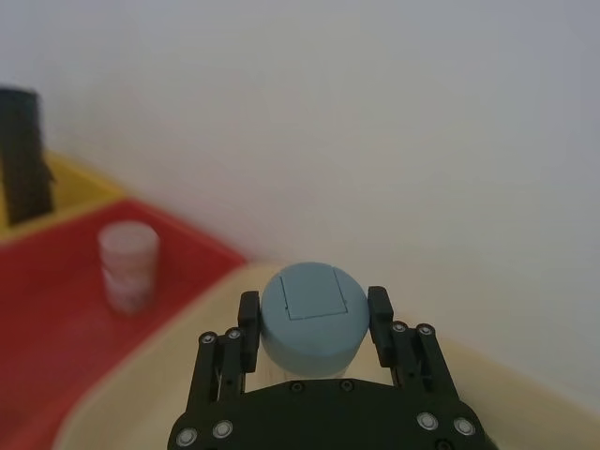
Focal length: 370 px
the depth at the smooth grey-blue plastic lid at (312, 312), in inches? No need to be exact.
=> About 6 inches from the camera.
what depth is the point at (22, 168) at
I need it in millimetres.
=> Depth: 378 millimetres.
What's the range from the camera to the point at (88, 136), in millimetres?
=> Depth: 462 millimetres.
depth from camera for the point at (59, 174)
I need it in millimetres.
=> Roughly 448 millimetres from the viewpoint.
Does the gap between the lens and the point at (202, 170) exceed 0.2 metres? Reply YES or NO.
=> YES.
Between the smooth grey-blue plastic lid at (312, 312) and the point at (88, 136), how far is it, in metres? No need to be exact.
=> approx 0.44 metres
